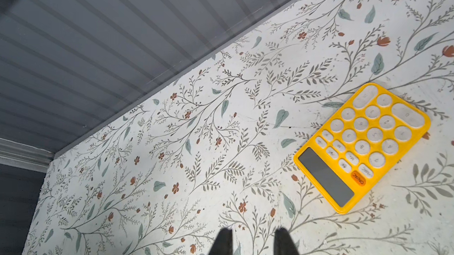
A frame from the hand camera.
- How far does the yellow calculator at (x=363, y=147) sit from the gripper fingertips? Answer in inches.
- 8.6 inches
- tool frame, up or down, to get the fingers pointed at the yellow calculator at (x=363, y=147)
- down
